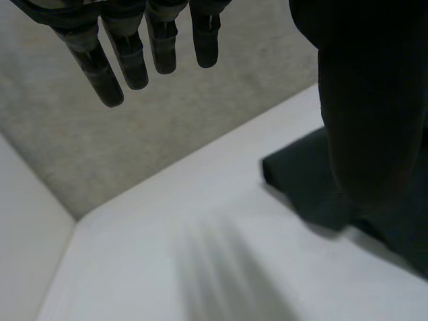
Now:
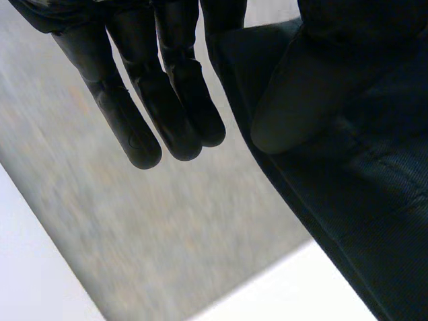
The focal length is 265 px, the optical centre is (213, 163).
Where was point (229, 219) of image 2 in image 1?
[165, 101]
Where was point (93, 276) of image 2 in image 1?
[30, 148]
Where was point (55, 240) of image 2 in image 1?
out of view
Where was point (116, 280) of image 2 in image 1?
[54, 152]
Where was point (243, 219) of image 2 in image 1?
[179, 102]
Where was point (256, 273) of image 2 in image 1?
[188, 153]
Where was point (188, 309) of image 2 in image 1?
[126, 181]
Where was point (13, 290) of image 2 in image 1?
out of view
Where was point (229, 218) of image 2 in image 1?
[166, 100]
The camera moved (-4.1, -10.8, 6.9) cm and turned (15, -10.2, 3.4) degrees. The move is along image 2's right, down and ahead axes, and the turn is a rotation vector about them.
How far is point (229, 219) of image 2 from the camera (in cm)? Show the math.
Match in image 1: (165, 101)
Lens distortion: small
With the camera's turn undone = (165, 101) rotated by (-15, 10.2, -3.4) degrees = (212, 173)
Disparity in y = 173 - 219 = -46 px
Pixels from centre = 173 - 163 = 10 px
Depth = (focal length * move down - pixels from centre * move ahead) / disparity = (265 * (-10.8) - 10 * 6.9) / (-46) = (-2862 - 69) / (-46) = -2931 / (-46) = 63.7 cm
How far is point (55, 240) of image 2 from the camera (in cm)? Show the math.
Match in image 1: out of view, so can't triangulate
Depth by eye ≈ 60.8 cm
